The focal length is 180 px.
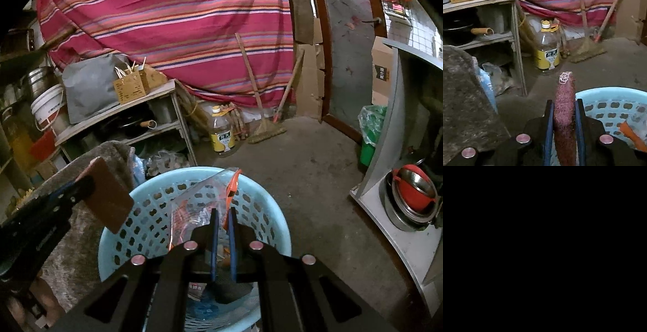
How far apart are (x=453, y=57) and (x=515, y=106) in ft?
2.02

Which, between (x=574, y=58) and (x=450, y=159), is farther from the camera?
(x=574, y=58)

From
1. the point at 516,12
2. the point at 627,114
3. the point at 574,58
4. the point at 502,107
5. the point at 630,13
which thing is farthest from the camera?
the point at 630,13

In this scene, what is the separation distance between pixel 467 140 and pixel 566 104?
0.531 feet

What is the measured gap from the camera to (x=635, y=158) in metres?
0.06

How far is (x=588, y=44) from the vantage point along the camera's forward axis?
1300mm

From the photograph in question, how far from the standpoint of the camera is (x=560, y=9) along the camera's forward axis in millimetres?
1211

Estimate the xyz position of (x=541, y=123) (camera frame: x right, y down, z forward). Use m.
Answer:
(-0.002, 0.022, 0.094)

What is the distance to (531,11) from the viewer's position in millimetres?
1150

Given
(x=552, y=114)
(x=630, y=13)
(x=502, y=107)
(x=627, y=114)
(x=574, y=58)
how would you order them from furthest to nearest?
(x=630, y=13), (x=574, y=58), (x=502, y=107), (x=627, y=114), (x=552, y=114)

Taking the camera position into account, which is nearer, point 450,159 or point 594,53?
point 450,159

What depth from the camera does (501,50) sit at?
1010 millimetres

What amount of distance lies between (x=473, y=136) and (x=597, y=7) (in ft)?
4.63

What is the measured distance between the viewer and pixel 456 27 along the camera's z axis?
687 mm

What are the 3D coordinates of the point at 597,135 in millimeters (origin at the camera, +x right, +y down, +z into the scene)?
(25, 26, 81)

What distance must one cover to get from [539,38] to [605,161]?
3.447 ft

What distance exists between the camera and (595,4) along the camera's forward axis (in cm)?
130.5

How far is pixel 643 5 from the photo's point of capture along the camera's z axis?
4.182ft

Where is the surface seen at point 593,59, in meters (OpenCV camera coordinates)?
(0.364, -0.174, 1.286)

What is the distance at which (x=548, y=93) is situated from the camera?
1.03 m

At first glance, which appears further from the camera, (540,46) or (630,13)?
(630,13)

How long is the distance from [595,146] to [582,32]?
1.39m

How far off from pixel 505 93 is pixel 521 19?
17.97 inches
